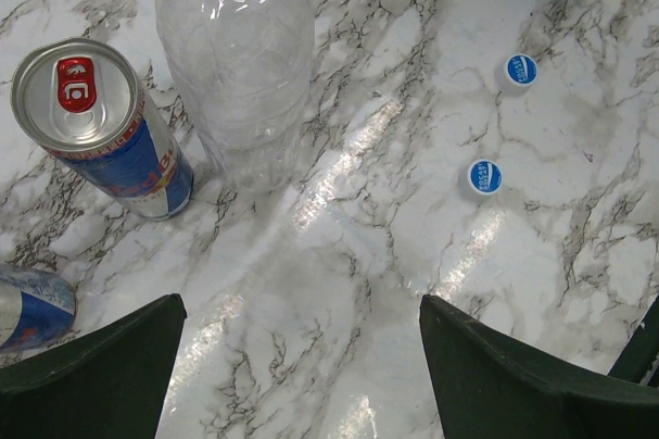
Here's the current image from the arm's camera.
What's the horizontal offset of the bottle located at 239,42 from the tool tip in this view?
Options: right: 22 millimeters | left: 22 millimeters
left: 22 millimeters
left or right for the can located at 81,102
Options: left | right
left
